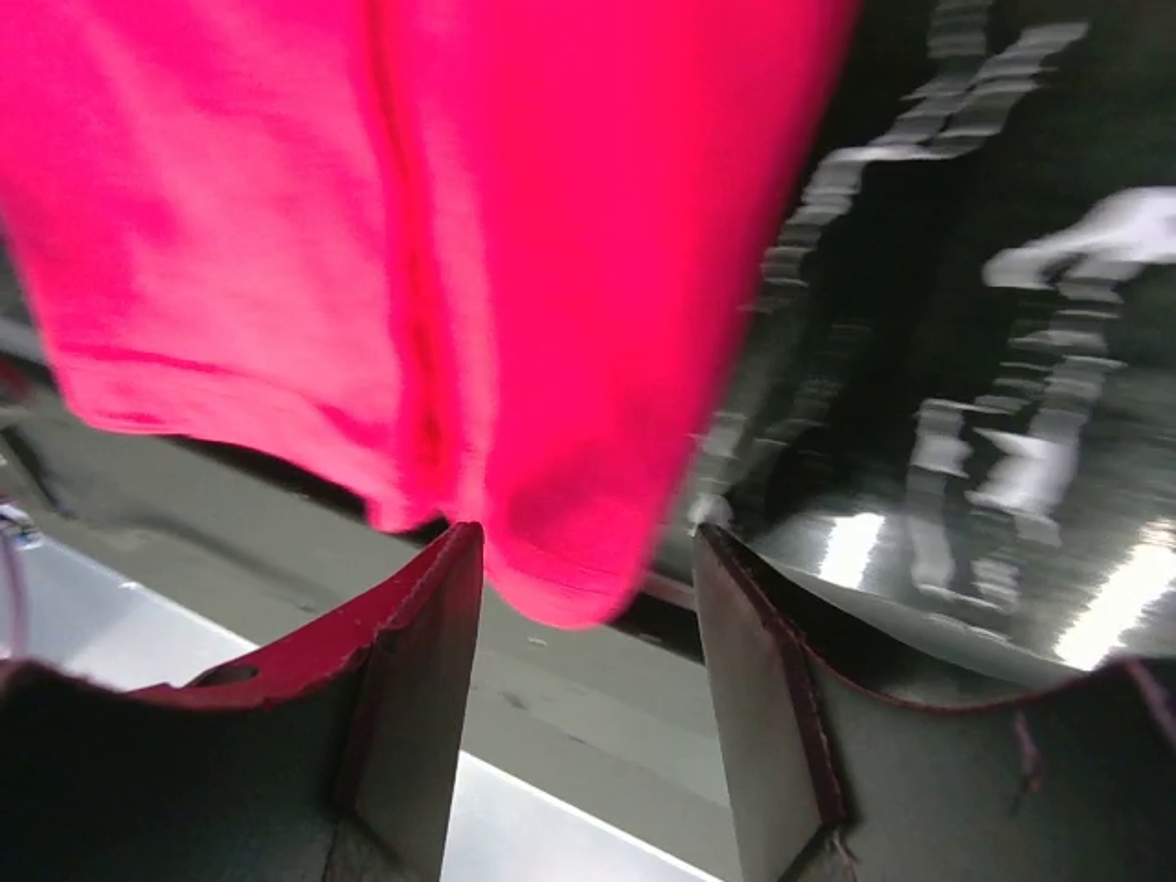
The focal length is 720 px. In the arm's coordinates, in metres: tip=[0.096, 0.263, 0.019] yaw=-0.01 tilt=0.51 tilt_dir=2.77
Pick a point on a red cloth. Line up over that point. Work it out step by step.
Red cloth: pixel (418, 248)
Spot straight below the gripper: (586, 542)
Offset right in the image ~ -0.030 m
Offset up in the image ~ 0.060 m
Image right, in the arm's axes = (cos(yaw), sin(yaw)) = (cos(-0.01), sin(-0.01)) = (1.000, -0.010)
Image up, in the arm's axes = (-sin(yaw), cos(yaw)) = (0.010, 1.000)
Move = offset right * image right + offset up * image up = -0.030 * (1.000, -0.010) + 0.060 * (0.010, 1.000) = (-0.029, 0.060) m
Target = tip + move = (0.096, 0.263) + (-0.029, 0.060) = (0.067, 0.323) m
Length of the move = sqrt((-0.029)**2 + 0.060**2) = 0.067 m
Lined up already (within 0.02 m)? 0.067 >= 0.02, so no
